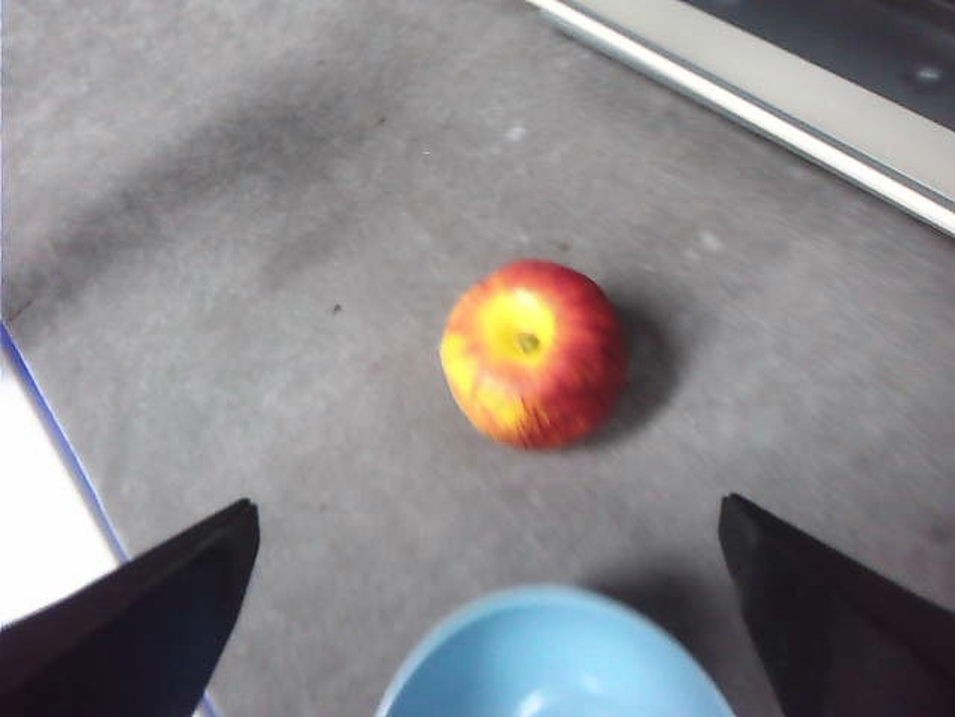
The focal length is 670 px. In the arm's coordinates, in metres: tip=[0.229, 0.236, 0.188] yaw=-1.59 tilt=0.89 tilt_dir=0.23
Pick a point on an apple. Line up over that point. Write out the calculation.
Apple: at (534, 353)
Going straight down, the gripper lands at: (587, 602)
Error right in the picture ≈ -0.013 m
Error up in the picture ≈ 0.086 m
Picture right, in the arm's axes = (cos(yaw), sin(yaw)) = (cos(-1.59), sin(-1.59)) = (-0.019, -1.000)
Picture up, in the arm's axes = (-sin(yaw), cos(yaw)) = (1.000, -0.019)
Move = error right * picture right + error up * picture up = -0.013 * (-0.019, -1.000) + 0.086 * (1.000, -0.019) = (0.086, 0.011) m
Goal = tip + move = (0.229, 0.236) + (0.086, 0.011) = (0.315, 0.247) m
Length of the move = sqrt(0.086^2 + 0.011^2) = 0.087 m
Lined up before the move (within 0.02 m)? 0.087 >= 0.02, so no
